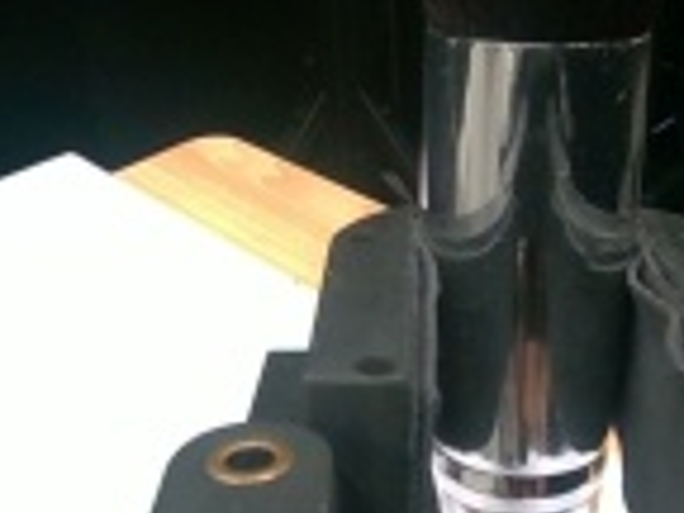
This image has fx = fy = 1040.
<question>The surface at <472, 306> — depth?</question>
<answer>about 9.1 cm</answer>
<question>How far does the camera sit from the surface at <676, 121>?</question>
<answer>about 161.4 cm</answer>
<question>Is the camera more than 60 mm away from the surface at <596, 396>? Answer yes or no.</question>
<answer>yes</answer>
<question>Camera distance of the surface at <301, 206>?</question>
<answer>about 58.4 cm</answer>
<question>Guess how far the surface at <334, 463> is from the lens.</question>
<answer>about 7.5 cm</answer>
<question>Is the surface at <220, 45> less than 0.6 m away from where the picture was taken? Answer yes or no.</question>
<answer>no</answer>
